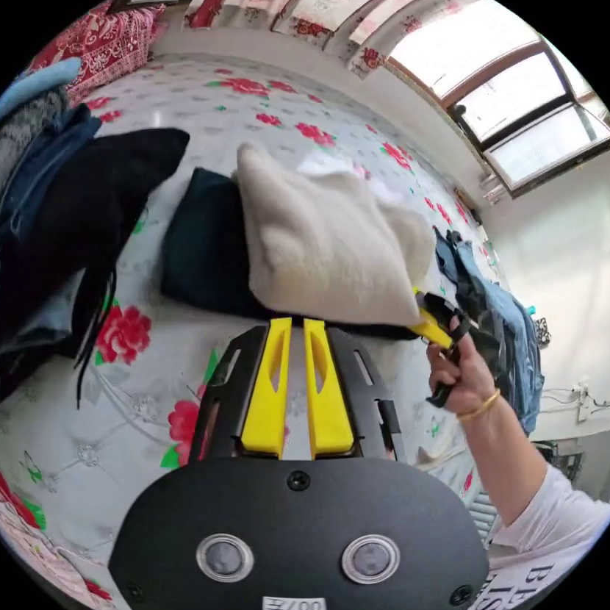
Is the distance from the camera to the spot at pixel 382,359 greater than the distance to the spot at pixel 124,378?
Answer: Yes
Is the distance from the camera to the spot at pixel 178,198 greater than the distance to the spot at pixel 488,310?
Answer: No
Is the distance from the camera to the spot at pixel 347,161 greater than the distance to the spot at pixel 239,268?
Answer: Yes
distance camera the spot at pixel 356,164
Answer: 53.0cm
I need the actual distance from the spot at pixel 239,268 to the spot at pixel 382,359, not the on-screen one.
Answer: 27.0cm
